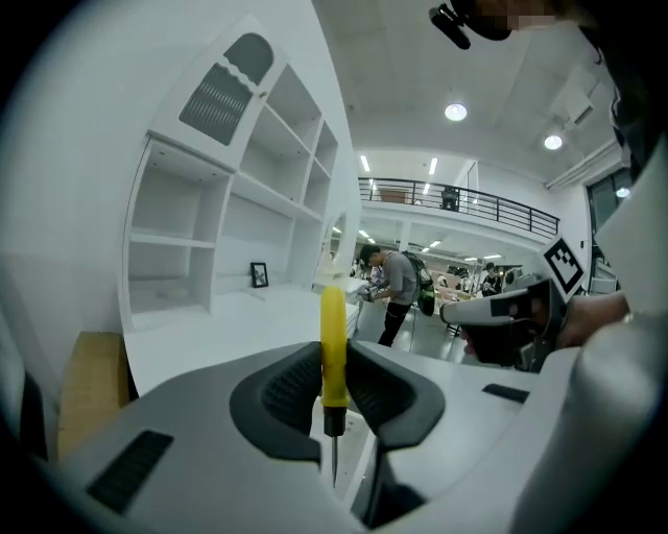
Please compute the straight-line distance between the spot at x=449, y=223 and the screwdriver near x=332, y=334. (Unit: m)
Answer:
5.42 metres
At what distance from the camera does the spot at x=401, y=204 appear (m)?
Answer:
4.53 metres
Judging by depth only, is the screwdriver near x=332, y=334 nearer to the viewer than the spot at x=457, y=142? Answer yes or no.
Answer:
yes
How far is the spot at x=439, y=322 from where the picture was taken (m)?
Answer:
3.53 metres
